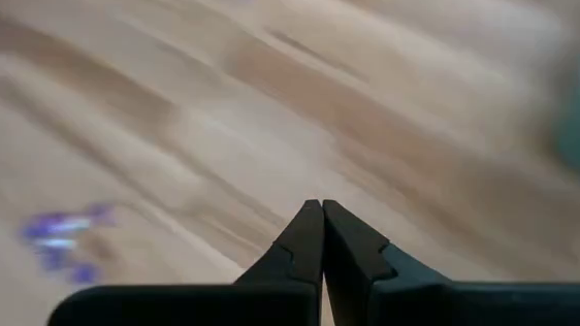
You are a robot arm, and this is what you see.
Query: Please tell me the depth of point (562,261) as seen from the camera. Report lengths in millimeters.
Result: 212 millimeters
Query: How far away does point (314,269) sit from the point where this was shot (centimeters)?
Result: 6.3 centimeters
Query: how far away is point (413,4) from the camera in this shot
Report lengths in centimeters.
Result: 24.2 centimeters
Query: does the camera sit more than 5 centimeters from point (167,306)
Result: no
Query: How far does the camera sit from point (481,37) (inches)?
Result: 9.0 inches
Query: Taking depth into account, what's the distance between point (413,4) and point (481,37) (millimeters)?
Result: 53 millimeters
